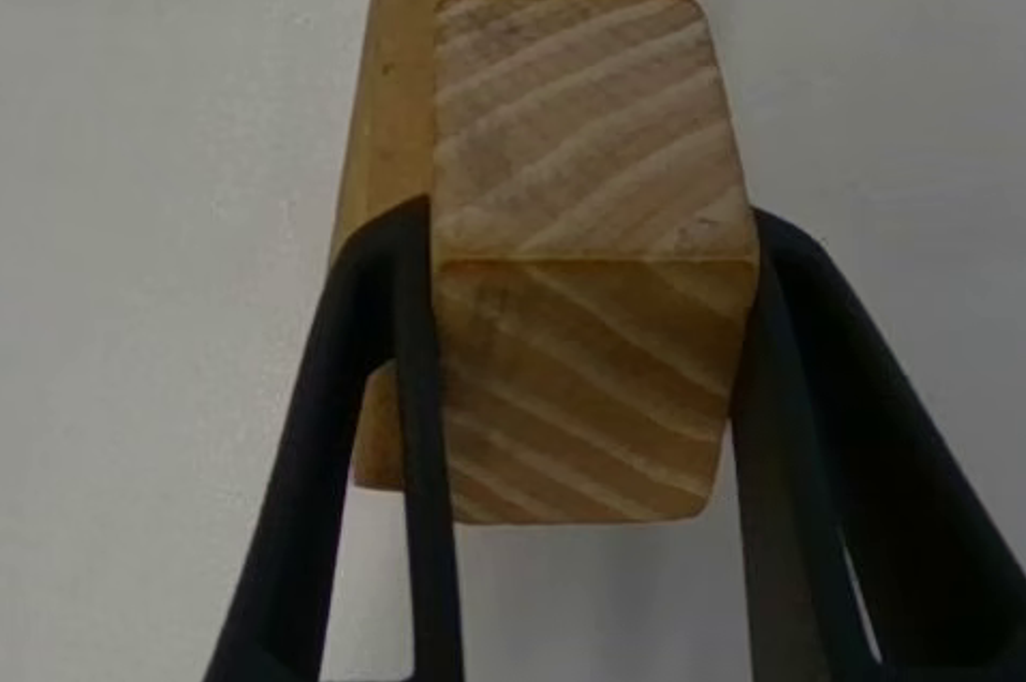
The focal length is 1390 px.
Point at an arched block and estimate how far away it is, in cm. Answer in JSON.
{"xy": [595, 245], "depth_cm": 10.5}
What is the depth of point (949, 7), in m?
0.164
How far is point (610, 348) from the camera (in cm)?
10.9
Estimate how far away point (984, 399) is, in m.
0.167
